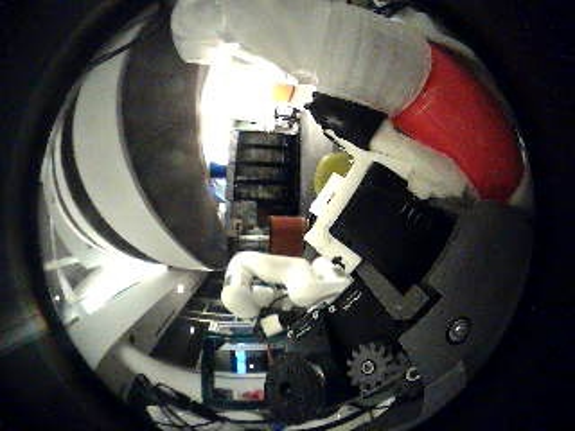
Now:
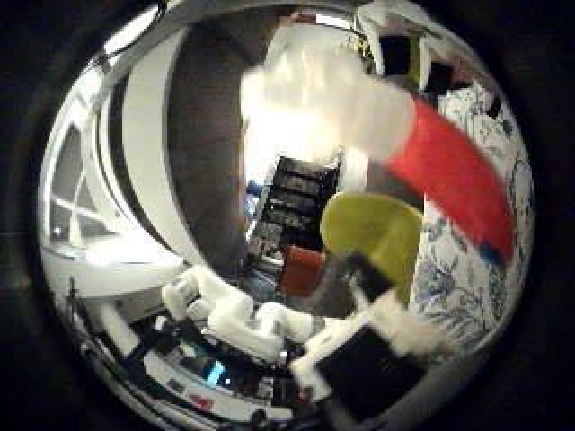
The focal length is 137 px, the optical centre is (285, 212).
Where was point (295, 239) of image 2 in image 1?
[272, 210]
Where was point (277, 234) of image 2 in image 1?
[252, 210]
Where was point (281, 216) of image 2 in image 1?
[252, 191]
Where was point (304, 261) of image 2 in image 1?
[288, 227]
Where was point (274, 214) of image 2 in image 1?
[244, 191]
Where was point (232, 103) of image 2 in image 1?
[184, 84]
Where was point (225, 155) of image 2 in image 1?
[184, 141]
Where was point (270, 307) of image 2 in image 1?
[324, 260]
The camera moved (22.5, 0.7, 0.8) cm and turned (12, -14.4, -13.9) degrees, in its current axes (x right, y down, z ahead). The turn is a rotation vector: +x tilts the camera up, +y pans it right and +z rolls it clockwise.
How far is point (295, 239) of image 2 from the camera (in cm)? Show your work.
Match in image 1: (272, 210)
Lens distortion: small
Without the rotation = (272, 210) rotated by (-12, 14.4, 13.9) degrees = (304, 240)
Parallax in x = 304 − 295 = 9 px, too small to triangulate
Depth ≈ 370.6 cm
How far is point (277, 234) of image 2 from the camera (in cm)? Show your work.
Match in image 1: (252, 210)
Lens distortion: small
Without the rotation = (252, 210) rotated by (-12, 14.4, 13.9) degrees = (285, 235)
Parallax in x = 285 − 277 = 8 px, too small to triangulate
Depth ≈ 399.3 cm
